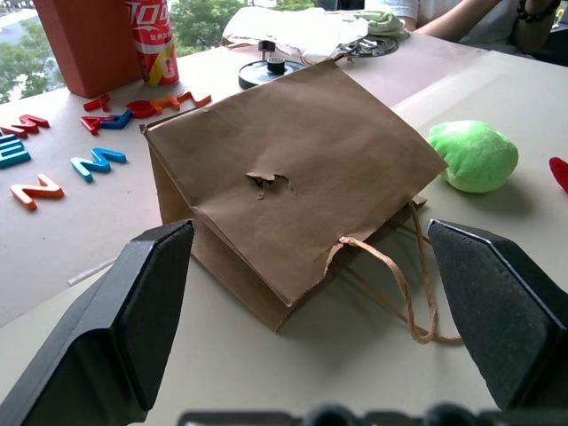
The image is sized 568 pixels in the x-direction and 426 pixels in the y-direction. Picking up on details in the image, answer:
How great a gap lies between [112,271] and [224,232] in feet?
0.46

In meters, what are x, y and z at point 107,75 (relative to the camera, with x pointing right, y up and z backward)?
(-0.255, 0.207, -0.502)

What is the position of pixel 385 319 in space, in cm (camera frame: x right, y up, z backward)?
(7.0, -6.9, -24.0)

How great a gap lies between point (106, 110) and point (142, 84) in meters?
0.09

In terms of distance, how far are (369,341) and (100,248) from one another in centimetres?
21.8

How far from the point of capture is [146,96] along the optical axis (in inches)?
19.45

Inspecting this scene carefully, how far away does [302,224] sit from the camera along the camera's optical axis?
0.751 feet

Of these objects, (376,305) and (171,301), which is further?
(376,305)

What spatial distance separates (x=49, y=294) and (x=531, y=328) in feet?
0.93

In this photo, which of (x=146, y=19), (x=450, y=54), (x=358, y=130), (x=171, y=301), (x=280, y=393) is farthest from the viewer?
(x=450, y=54)

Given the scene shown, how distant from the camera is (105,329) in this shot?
59mm

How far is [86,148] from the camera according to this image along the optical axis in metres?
0.40

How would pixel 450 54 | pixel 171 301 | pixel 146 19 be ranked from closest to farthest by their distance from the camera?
pixel 171 301 < pixel 146 19 < pixel 450 54

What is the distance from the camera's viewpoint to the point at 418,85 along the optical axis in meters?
0.53

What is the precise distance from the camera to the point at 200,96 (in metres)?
0.49

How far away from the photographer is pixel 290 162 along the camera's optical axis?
0.26 m

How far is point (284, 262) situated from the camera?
0.21 metres

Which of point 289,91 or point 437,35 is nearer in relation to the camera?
point 289,91

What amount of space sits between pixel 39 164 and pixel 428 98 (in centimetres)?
50.0

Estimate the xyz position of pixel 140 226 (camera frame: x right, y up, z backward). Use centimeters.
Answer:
(-12.3, -0.8, -30.1)

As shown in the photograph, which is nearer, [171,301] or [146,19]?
[171,301]

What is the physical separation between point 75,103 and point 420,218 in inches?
18.77

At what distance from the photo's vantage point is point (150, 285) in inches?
2.81
